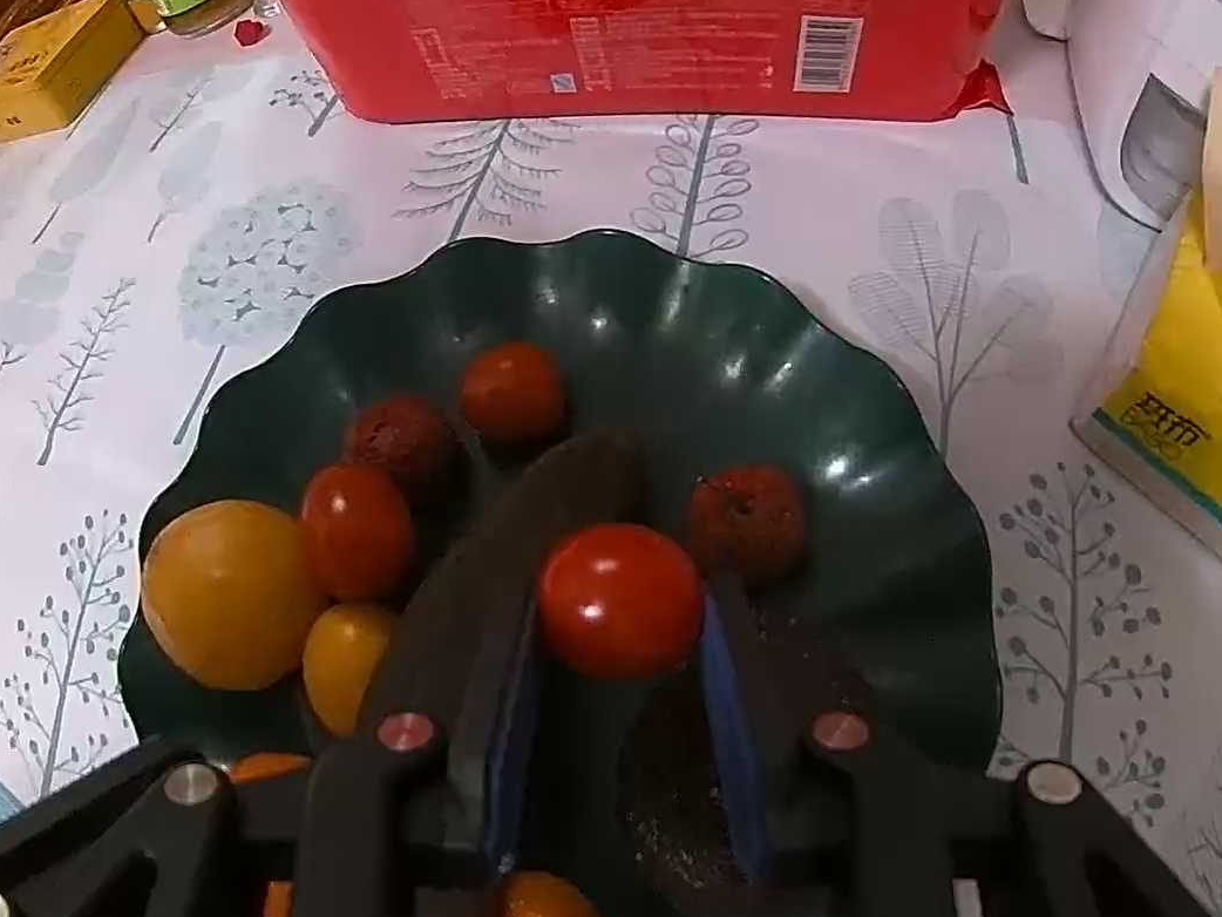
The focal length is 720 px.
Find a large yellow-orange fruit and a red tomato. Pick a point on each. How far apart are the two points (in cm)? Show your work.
Large yellow-orange fruit: pixel (232, 593), depth ~ 15.2 cm
Red tomato: pixel (619, 602), depth ~ 10.9 cm
Offset across the image ~ 9.5 cm
Depth offset = 15.2 - 10.9 = 4.3 cm
Total distance = sqrt(offset across the image**2 + depth offset**2) = sqrt(9.5**2 + 4.3**2) = 10.4 cm
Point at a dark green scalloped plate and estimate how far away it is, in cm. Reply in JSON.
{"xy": [863, 377], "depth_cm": 18.3}
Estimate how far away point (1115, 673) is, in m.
0.161
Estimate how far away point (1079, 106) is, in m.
0.240
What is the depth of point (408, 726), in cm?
7.8
